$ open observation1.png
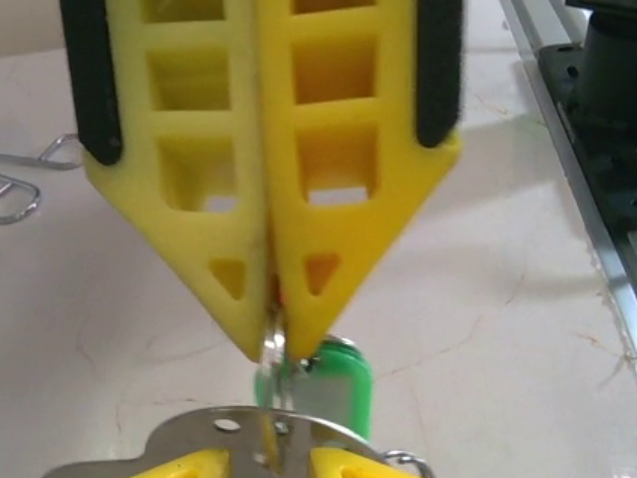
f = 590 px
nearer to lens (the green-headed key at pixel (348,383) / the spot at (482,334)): The green-headed key at pixel (348,383)
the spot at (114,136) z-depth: 0.076 m
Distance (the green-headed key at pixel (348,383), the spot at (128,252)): 0.276 m
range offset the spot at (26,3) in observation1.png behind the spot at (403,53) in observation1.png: 0.599 m
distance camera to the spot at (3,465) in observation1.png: 0.251 m
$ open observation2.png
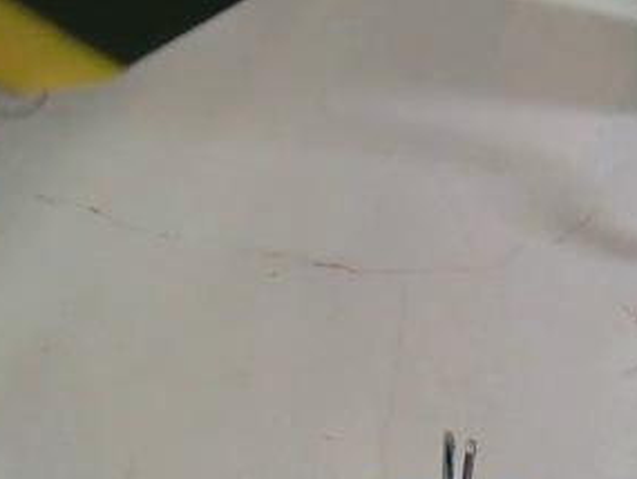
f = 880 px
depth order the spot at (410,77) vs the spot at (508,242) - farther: The spot at (410,77)
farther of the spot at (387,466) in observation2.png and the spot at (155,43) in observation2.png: The spot at (387,466) in observation2.png
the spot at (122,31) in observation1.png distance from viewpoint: 0.073 m
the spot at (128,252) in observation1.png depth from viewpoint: 0.352 m
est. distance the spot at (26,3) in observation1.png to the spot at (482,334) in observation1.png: 0.660 m
